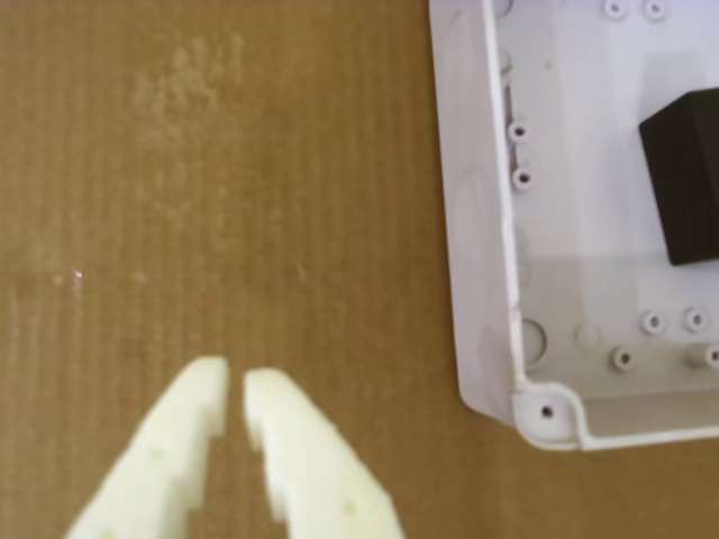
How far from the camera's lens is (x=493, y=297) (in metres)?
0.157

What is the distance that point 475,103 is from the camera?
166 millimetres

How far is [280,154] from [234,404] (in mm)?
51

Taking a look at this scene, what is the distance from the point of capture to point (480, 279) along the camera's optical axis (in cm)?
16.4

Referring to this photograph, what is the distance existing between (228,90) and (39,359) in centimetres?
6.6

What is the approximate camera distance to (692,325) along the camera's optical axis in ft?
0.611

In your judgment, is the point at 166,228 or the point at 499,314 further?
the point at 166,228

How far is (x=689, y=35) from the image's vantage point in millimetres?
203

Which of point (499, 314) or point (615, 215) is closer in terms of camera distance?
point (499, 314)

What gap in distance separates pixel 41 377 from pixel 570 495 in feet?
0.327

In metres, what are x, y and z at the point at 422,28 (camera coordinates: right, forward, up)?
(0.014, 0.206, 0.048)

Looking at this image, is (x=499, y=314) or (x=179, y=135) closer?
(x=499, y=314)

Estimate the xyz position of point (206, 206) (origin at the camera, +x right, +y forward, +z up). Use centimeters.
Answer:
(-3.0, 19.3, 1.0)

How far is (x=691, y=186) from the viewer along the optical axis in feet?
0.583

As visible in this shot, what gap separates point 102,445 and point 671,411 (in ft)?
0.328

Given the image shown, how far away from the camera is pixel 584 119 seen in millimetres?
197

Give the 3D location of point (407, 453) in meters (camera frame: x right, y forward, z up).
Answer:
(0.009, 0.176, -0.036)

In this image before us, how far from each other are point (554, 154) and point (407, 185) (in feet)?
0.099

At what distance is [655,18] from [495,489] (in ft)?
0.339

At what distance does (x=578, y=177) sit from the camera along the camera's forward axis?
0.633 ft

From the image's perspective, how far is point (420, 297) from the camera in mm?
186
